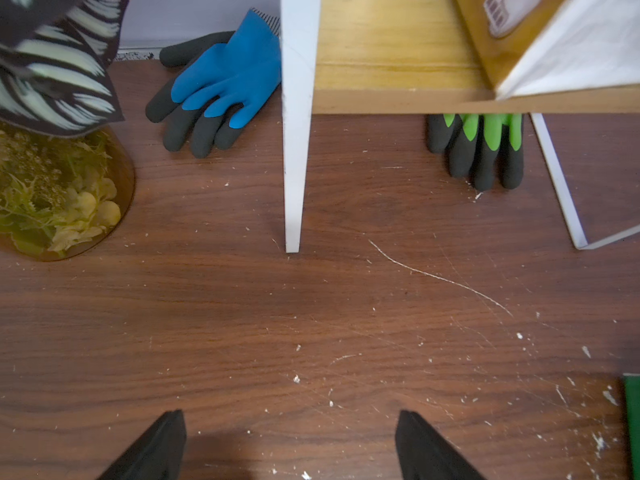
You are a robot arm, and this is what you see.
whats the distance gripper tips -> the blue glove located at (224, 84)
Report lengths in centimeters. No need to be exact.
About 30 cm from the blue glove located at (224, 84).

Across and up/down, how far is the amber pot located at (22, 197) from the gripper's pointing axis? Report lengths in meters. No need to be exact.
The in-plane displacement from the gripper axis to the amber pot located at (22, 197) amounts to 0.18 m to the left and 0.04 m up.

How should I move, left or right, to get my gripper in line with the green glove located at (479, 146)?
That's right.

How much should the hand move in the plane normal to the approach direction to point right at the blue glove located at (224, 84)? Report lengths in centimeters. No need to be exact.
To line the gripper up with the blue glove located at (224, 84) in its own frame, it should move 6 cm to the left and 11 cm up.

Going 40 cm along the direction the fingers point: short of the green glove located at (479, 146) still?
No.

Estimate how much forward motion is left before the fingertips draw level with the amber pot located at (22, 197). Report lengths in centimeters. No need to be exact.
Around 13 cm forward.

